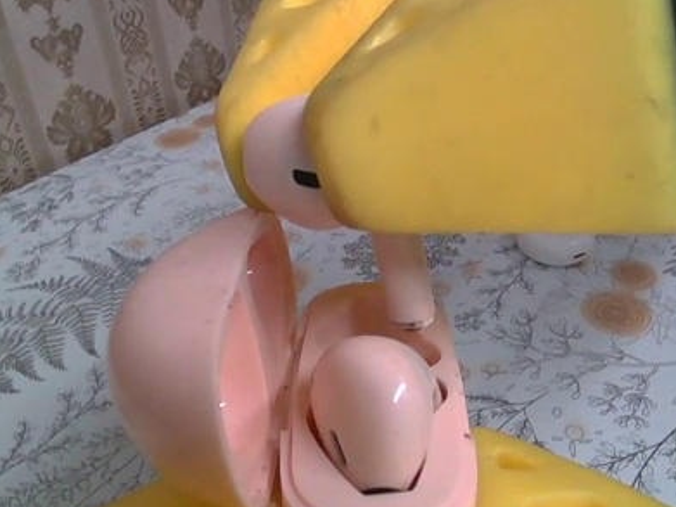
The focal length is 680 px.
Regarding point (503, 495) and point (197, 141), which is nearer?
point (503, 495)

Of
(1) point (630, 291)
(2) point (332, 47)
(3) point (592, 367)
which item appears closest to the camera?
(2) point (332, 47)

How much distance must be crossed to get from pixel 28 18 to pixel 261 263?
21.17 inches

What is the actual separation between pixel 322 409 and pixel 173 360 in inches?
0.63

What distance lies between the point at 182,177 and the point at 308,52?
1.602 ft

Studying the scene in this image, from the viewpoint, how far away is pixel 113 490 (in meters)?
0.317

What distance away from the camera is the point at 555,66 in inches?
2.43

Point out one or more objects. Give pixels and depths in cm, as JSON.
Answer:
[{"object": "open charging case", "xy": [206, 378], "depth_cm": 5.9}]

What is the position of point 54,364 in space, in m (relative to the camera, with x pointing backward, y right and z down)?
(-0.387, -0.159, 0.062)

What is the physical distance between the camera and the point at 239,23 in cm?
70.6

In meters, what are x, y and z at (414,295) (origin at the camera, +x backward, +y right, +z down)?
(-0.084, 0.010, 0.005)

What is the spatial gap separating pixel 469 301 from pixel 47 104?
393mm

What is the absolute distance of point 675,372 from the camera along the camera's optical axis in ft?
1.149

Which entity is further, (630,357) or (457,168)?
(630,357)

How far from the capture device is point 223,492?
0.063m

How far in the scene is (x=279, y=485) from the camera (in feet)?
0.230

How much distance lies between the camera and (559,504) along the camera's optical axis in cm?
7.0

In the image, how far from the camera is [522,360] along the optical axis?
365mm
